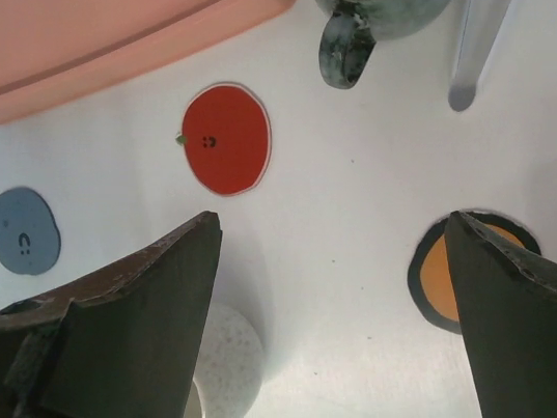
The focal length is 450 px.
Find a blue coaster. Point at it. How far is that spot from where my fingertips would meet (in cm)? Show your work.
Where the fingertips would meet: pixel (333, 219), depth ≈ 14.9 cm
Blue coaster: pixel (25, 231), depth ≈ 42.3 cm
Ahead = object depth - fingertip depth = 42.3 - 14.9 = 27.4 cm
Right of the fingertips ≈ -29.8 cm
Down from the fingertips ≈ 4.3 cm
Distance = √(ahead² + right² + down²) = √(27.4² + (-29.8)² + 4.3²) = 40.7 cm
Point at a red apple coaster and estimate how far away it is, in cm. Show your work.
Location: (226, 127)
Opposite edges: (209, 87), (245, 190)
Apparent span = √((245 - 209)² + (190 - 87)²) = 109 px
Physical span ≈ 8.7 cm
Depth = focal length · physical span / apparent span = 450 · 8.7 / 109 = 35.9 cm
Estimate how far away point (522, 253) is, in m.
0.105
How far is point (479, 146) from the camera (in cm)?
30.1
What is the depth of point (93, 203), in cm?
39.9
